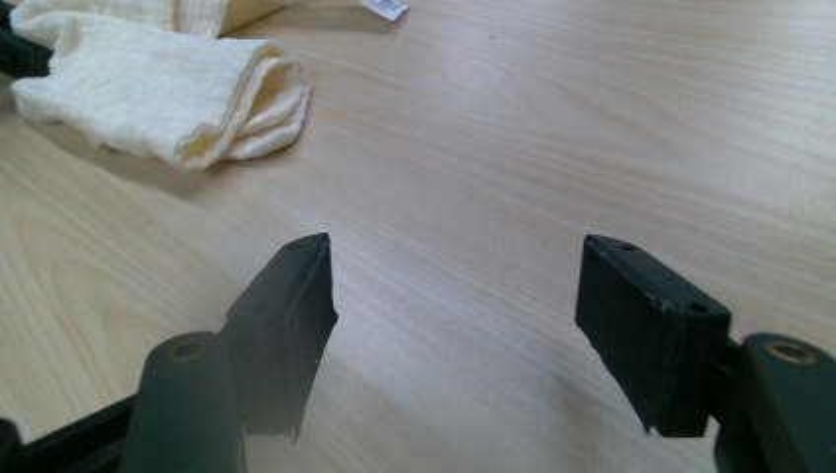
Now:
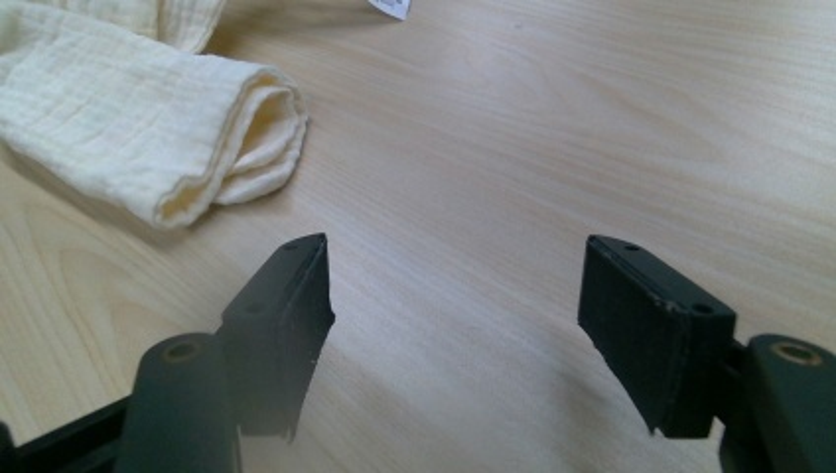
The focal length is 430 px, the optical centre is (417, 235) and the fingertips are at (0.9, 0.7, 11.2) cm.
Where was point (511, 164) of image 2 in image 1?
[484, 167]
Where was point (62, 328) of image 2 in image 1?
[54, 336]
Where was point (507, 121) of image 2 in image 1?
[481, 126]
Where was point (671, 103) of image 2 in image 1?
[634, 106]
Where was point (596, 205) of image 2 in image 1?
[564, 203]
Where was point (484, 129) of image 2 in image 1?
[458, 135]
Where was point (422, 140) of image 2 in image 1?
[401, 147]
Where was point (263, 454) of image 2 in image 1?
[259, 458]
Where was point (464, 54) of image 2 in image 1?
[439, 65]
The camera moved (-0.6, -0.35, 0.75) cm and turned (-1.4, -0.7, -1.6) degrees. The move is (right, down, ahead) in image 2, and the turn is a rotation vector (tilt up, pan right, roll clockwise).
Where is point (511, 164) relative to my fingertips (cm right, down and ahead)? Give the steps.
Same point in image 1: (484, 167)
Lens distortion: small
Corrected for the turn = (484, 167) rotated by (1.4, 0.7, 1.6) degrees = (492, 158)
Parallax in x = 492 - 511 = -19 px
Pixels from centre = 492 - 417 = 75 px
Depth = (focal length · move right - pixels from centre · move ahead) / parallax = (430 · (-0.6) - 75 · 0.75) / (-19) = (-258 - 56.25) / (-19) = -314.25 / (-19) = 16.5 cm
Right of the camera = (x - centre x) · depth / focal length = (511 - 417) · 16.5 / 430 = 3.6 cm
Down from the camera = (y - centre y) · depth / focal length = (164 - 235) · 16.5 / 430 = -2.7 cm
From the fingertips = (right, down, depth) - fingertips = (3.6, -2.7, 16.5) - (0.9, 0.7, 11.2) = (2.7, -3.4, 5.3) cm
Is that point where the fingertips would close? no
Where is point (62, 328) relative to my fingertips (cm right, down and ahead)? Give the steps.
Same point in image 1: (54, 336)
Lens distortion: small
Corrected for the turn = (54, 336) rotated by (1.4, 0.7, 1.6) degrees = (62, 314)
Parallax in y = 314 - 328 = -14 px
Pixels from centre = 314 - 235 = 79 px
Depth = (focal length · move down - pixels from centre · move ahead) / parallax = (430 · (-0.35) - 79 · 0.75) / (-14) = (-150.5 - 59.25) / (-14) = -209.75 / (-14) = 15.0 cm
Right of the camera = (x - centre x) · depth / focal length = (62 - 417) · 15.0 / 430 = -12.4 cm
Down from the camera = (y - centre y) · depth / focal length = (328 - 235) · 15.0 / 430 = 3.2 cm
From the fingertips = (right, down, depth) - fingertips = (-12.4, 3.2, 15.0) - (0.9, 0.7, 11.2) = (-13.3, 2.5, 3.8) cm
Is that point where the fingertips would close? no
